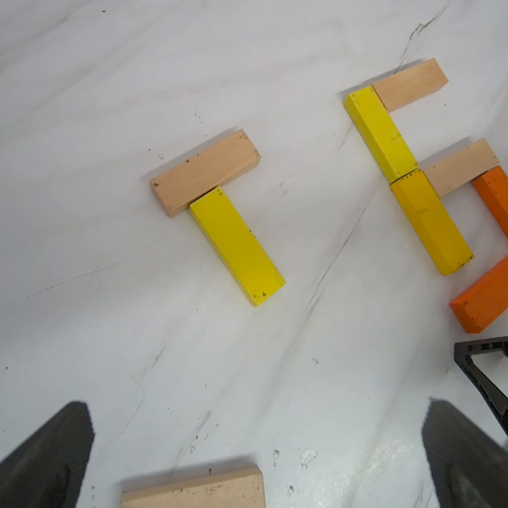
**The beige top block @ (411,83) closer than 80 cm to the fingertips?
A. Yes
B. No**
A

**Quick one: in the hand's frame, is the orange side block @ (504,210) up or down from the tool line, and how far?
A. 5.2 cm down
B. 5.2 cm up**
A

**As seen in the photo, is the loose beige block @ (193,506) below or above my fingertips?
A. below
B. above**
A

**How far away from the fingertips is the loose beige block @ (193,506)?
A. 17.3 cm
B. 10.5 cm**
A

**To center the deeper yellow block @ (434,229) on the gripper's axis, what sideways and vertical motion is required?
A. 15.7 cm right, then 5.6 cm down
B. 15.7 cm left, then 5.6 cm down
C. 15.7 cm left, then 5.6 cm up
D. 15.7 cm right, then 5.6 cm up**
A

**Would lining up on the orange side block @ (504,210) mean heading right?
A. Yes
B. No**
A

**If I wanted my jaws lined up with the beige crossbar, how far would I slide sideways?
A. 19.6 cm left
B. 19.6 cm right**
B

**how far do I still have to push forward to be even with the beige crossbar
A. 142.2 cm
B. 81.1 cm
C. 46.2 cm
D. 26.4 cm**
D

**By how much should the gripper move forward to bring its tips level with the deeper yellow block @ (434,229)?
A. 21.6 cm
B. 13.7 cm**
A

